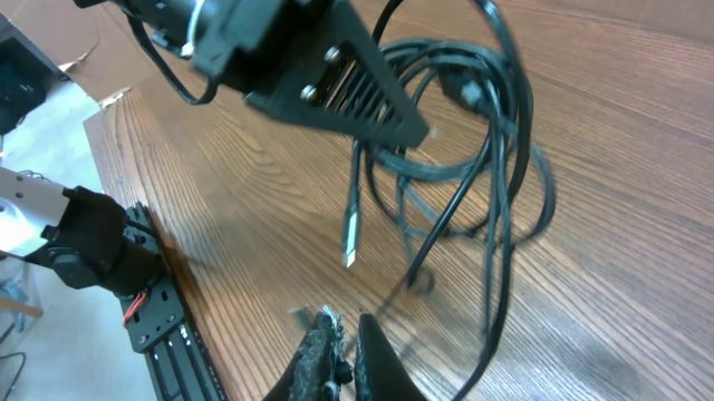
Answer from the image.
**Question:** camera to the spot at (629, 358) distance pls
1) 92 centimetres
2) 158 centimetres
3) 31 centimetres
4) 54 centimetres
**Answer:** 3

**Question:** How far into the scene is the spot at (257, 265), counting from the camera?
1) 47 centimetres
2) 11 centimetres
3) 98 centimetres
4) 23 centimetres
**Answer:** 1

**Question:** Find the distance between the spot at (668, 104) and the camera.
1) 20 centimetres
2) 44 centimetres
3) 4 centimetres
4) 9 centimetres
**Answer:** 2

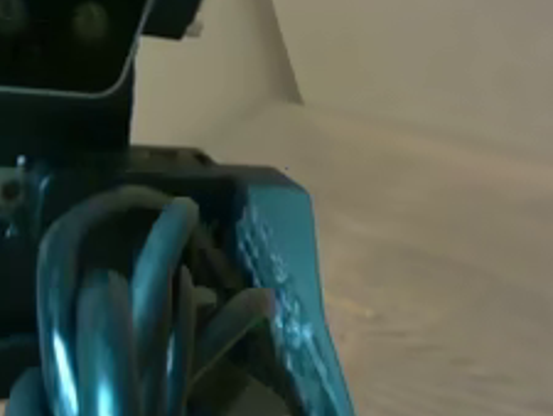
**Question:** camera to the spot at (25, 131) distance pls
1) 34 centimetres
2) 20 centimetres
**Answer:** 2

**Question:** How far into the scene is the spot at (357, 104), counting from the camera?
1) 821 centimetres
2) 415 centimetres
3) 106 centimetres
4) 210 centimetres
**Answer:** 3

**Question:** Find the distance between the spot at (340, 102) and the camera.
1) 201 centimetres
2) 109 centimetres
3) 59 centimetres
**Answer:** 2

